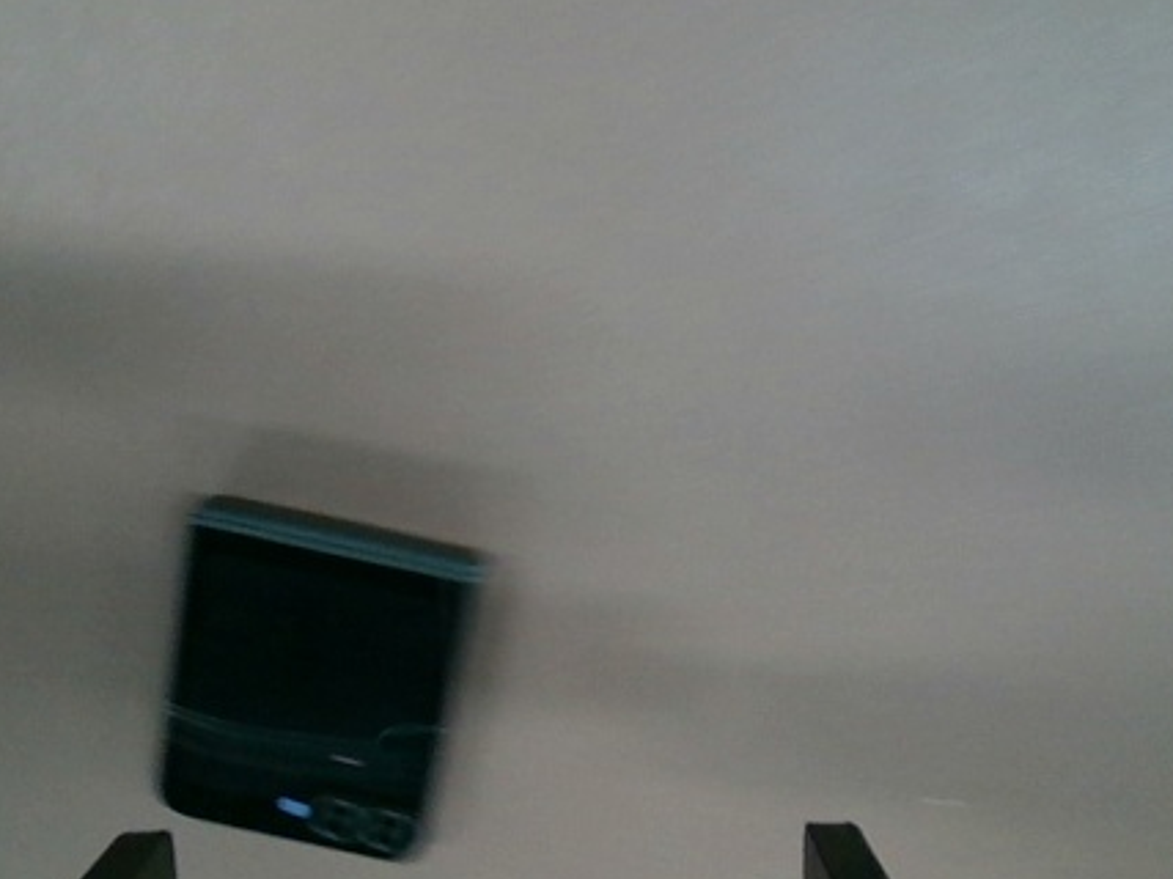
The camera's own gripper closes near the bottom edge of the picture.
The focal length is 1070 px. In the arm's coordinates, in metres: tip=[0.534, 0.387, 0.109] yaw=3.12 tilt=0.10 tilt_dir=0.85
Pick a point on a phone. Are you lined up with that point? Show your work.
Phone: pixel (322, 677)
Where the gripper would land: (541, 613)
Error right in the picture ~ -0.054 m
Error up in the picture ~ -0.012 m
Picture right, in the arm's axes = (cos(yaw), sin(yaw)) = (cos(3.12), sin(3.12)) = (-1.000, 0.022)
Picture up, in the arm's axes = (-sin(yaw), cos(yaw)) = (-0.022, -1.000)
Move = error right * picture right + error up * picture up = -0.054 * (-1.000, 0.022) + (-0.012) * (-0.022, -1.000) = (0.054, 0.011) m
New position = tip + move = (0.534, 0.387) + (0.054, 0.011) = (0.588, 0.398) m
Length of the move = sqrt(0.054**2 + 0.011**2) = 0.055 m
Lined up (within 0.02 m)? 0.055 >= 0.02, so no
